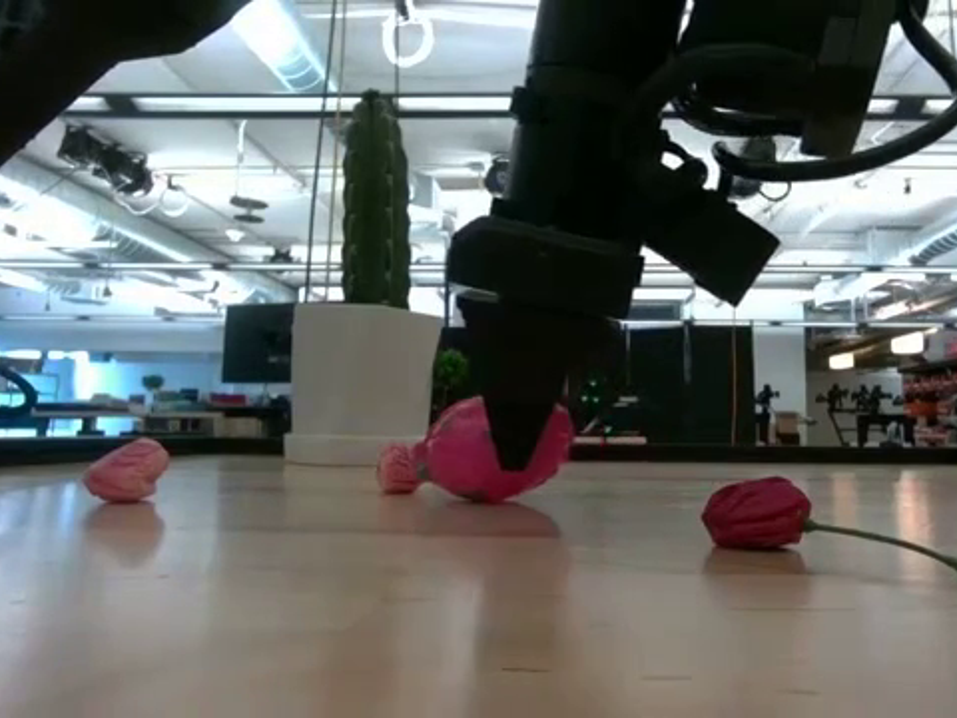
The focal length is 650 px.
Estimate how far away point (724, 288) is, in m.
0.252
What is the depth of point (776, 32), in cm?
21.6
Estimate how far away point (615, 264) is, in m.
0.184
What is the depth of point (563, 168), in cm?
24.3
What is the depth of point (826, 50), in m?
0.213
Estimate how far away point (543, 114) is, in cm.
24.4
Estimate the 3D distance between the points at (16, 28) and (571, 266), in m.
0.331
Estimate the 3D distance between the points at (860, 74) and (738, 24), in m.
0.043
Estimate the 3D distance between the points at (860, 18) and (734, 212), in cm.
7.2
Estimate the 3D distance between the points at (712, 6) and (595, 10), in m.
0.042
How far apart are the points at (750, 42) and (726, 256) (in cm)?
7.4
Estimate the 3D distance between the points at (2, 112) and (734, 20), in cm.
37.4
